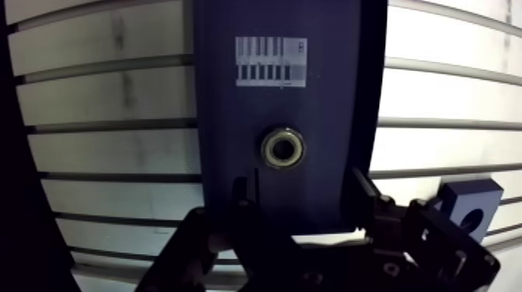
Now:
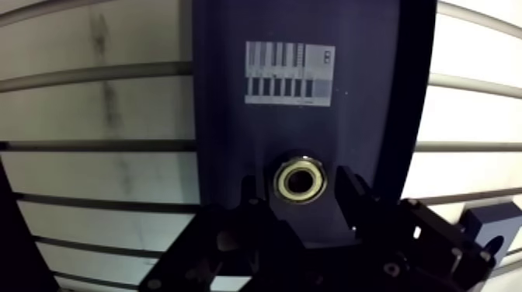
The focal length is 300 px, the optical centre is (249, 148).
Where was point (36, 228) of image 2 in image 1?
[56, 205]
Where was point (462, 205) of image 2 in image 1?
[438, 179]
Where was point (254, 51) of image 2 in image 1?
[242, 44]
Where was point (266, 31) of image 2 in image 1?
[253, 27]
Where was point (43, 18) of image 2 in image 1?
[71, 20]
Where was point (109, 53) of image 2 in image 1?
[127, 49]
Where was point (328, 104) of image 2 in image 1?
[303, 85]
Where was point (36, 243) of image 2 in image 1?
[56, 219]
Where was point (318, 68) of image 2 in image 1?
[293, 56]
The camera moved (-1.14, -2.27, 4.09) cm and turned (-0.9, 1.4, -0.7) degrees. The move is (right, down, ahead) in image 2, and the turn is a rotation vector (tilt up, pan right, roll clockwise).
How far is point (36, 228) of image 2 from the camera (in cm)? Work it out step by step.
Match in image 1: (56, 205)
Lens distortion: too large to triangulate
Depth by eye ≈ 22.1 cm
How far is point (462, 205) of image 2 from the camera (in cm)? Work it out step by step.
Match in image 1: (438, 179)
Lens distortion: too large to triangulate
Depth by eye ≈ 21.5 cm
